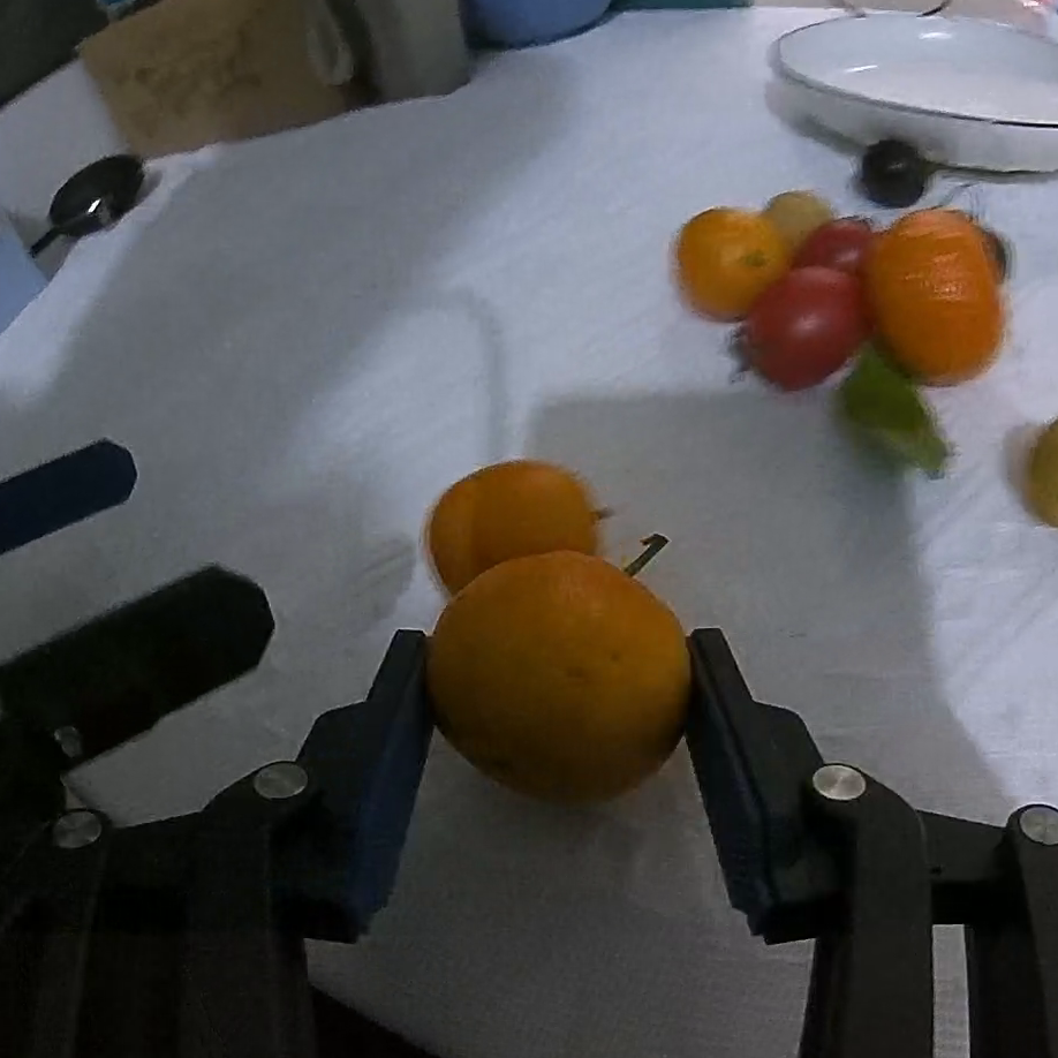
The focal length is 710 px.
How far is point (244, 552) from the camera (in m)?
0.19
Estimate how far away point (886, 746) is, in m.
0.12
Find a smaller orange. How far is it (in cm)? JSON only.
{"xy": [509, 515], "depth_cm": 13.9}
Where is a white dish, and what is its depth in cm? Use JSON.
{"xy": [957, 98], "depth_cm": 27.3}
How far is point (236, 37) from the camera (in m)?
0.39
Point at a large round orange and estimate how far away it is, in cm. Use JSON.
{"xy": [560, 674], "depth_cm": 9.6}
